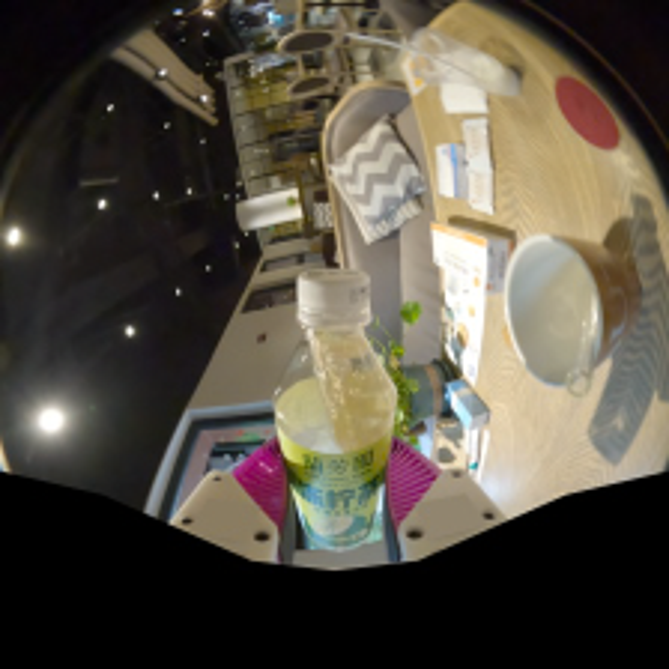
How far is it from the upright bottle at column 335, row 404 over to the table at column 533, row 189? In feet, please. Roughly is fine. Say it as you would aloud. One foot.
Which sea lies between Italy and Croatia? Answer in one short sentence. The Adriatic Sea lies between Italy and Croatia.
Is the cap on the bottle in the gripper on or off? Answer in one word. On
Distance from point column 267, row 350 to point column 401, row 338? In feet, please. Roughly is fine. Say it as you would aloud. Five feet.
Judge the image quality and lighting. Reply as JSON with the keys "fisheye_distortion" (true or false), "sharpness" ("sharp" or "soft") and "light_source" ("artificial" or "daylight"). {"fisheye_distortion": true, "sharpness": "soft", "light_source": "artificial"}
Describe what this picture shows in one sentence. A gripper with magenta pads holds a drink bottle with a yellow-green label beside a wooden table, with a cushioned grey seat and a dark ceiling dotted with lights in the background.
